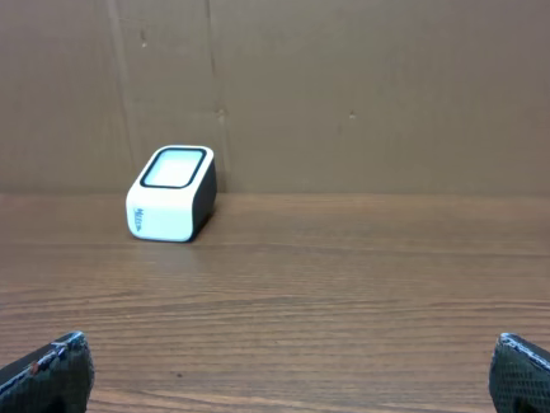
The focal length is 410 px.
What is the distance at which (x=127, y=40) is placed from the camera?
23.18 inches

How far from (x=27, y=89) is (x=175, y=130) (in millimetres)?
238

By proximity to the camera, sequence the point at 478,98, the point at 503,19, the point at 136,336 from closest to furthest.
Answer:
the point at 136,336, the point at 503,19, the point at 478,98

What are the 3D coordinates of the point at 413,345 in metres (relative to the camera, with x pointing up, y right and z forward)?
(-0.116, 0.117, 0.342)

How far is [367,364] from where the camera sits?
327 mm

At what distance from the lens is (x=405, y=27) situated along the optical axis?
1.750 ft

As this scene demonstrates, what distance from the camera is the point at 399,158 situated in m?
0.606

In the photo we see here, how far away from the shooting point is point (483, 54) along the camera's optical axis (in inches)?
20.98

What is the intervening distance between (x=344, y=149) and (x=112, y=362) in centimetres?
41.8

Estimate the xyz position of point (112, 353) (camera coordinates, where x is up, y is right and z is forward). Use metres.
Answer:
(-0.125, -0.138, 0.354)

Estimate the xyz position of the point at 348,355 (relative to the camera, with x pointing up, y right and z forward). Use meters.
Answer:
(-0.122, 0.061, 0.336)

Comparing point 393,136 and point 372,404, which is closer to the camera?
point 372,404

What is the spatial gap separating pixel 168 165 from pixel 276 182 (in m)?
0.174

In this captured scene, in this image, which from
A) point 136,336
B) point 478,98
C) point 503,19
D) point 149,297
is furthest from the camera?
point 478,98

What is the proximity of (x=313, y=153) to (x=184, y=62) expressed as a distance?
226 millimetres

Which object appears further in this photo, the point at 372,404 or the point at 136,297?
the point at 136,297

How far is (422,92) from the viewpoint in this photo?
56.4 centimetres

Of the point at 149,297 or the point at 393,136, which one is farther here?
the point at 393,136

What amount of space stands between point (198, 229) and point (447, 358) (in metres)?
0.343

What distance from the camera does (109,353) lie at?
1.162 feet

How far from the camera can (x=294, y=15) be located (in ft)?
1.792

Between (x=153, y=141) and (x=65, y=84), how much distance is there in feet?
0.502

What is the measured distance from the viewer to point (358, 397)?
0.299m
